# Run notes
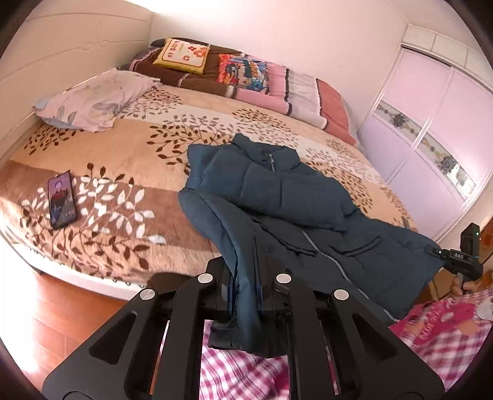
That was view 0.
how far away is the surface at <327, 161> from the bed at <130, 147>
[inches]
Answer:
33.9
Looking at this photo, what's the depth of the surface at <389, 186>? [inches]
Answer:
43.7
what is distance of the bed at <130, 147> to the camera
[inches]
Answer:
18.0
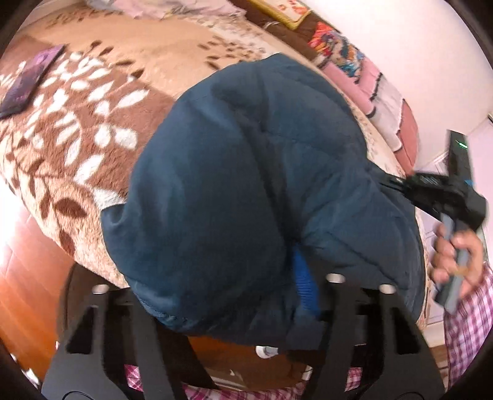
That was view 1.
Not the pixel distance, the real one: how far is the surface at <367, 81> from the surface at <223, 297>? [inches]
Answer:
53.9
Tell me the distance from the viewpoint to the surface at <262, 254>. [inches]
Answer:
3.5
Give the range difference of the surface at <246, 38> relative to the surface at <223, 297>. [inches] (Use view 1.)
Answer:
13.3
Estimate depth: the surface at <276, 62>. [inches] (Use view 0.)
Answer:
57.1
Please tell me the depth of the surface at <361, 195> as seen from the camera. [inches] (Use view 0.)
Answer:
29.8
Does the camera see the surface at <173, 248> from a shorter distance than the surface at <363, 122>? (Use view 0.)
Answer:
Yes
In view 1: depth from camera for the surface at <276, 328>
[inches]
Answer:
3.4
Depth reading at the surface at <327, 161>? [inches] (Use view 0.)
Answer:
34.7
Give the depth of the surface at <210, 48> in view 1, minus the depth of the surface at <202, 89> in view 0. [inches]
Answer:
-29.7
